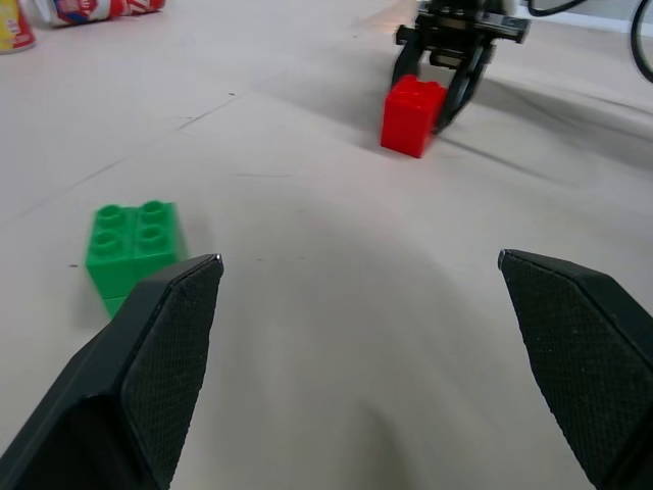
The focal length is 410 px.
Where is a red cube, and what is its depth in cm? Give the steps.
Pixel: (413, 102)
Endpoints: (398, 151), (420, 81)
Size in pixels = √((420 - 398)² + (151 - 81)²) = 73 px
Physical size ≈ 4.8 cm
Depth = focal length · physical size / size in pixels = 410 · 4.8 / 73 = 27.0 cm
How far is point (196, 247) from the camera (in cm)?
21.0
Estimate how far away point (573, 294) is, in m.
0.073
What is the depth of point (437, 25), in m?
0.295
